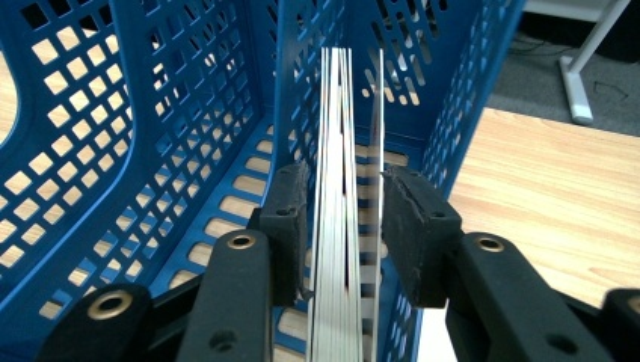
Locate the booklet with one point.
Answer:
[340,172]

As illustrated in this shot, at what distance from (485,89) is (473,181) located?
0.188 m

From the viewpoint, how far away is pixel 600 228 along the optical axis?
25.8cm

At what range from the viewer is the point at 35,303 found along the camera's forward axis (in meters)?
0.149

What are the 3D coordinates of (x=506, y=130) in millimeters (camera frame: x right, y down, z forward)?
(189, -51, 329)

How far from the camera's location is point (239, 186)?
0.284 meters

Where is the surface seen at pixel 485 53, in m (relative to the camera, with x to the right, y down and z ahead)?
(0.071, -0.055, 0.140)

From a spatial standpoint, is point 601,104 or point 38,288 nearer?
point 38,288

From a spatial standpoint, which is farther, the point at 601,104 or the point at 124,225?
the point at 601,104

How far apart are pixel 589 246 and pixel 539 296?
0.256m

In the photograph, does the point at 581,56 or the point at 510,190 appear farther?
the point at 581,56

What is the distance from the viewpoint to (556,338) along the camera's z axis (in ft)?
0.163

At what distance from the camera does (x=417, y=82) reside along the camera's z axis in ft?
0.834

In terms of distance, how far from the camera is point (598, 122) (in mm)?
1205

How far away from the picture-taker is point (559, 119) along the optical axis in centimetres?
121.7

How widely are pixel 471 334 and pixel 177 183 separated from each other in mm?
260

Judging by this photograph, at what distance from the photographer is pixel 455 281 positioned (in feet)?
0.244

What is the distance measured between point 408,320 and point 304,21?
142mm
